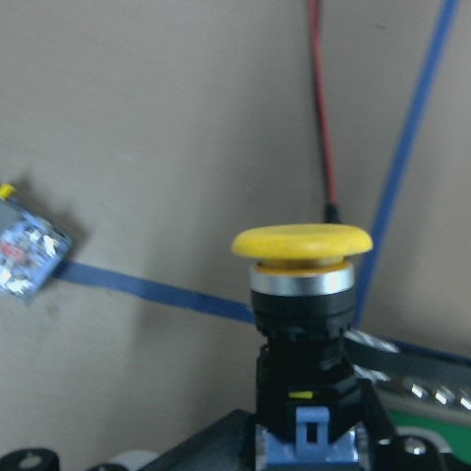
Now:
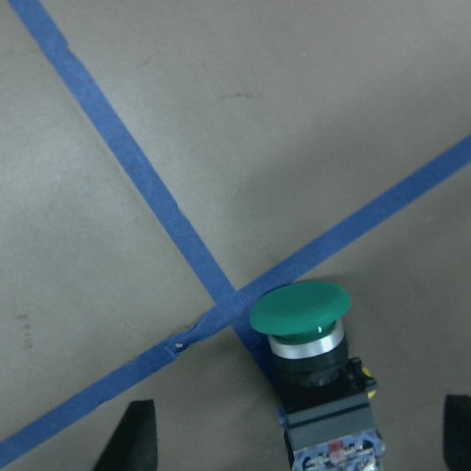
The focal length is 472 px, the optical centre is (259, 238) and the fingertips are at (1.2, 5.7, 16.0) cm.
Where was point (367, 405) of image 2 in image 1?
[0, 201]
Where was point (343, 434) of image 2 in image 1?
out of view
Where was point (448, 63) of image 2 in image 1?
out of view
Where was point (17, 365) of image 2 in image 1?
out of view
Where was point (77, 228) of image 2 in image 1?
out of view
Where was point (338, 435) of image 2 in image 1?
out of view
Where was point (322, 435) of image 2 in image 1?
out of view
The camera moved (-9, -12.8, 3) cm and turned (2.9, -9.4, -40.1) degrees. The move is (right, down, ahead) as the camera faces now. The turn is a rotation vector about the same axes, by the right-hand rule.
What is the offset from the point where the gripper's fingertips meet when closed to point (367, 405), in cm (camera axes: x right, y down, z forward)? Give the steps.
Match in image 1: (0, 201)
Lens distortion: small
Without the rotation = (0, 201) rotated by (-2.9, 9.4, 40.1) degrees = (159, 103)
Disparity in y = 103 - 405 = -302 px
Pixels from centre = 103 - 238 = -135 px
Depth = (focal length * move down - pixels from centre * move ahead) / disparity = (472 * (-12.8) - (-135) * 3) / (-302) = (-6041.6 - (-405)) / (-302) = -5636.6 / (-302) = 18.7 cm
Right of the camera = (x - centre x) * depth / focal length = (367 - 259) * 18.7 / 472 = 4.3 cm
Down from the camera = (y - centre y) * depth / focal length = (405 - 238) * 18.7 / 472 = 6.6 cm
Offset = (right, down, depth) - fingertips = (4.3, 6.6, 18.7) - (1.2, 5.7, 16.0) = (3.1, 0.9, 2.7) cm
Between the fingers? no
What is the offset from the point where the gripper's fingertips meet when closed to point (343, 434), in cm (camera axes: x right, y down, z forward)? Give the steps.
Match in image 1: out of view, so can't triangulate
Estimated depth ~ 17.8 cm
Right of the camera = (x - centre x) * depth / focal length = (343 - 259) * 17.8 / 472 = 3.2 cm
Down from the camera = (y - centre y) * depth / focal length = (434 - 238) * 17.8 / 472 = 7.4 cm
Offset = (right, down, depth) - fingertips = (3.2, 7.4, 17.8) - (1.2, 5.7, 16.0) = (2.0, 1.7, 1.8) cm
Between the fingers? no
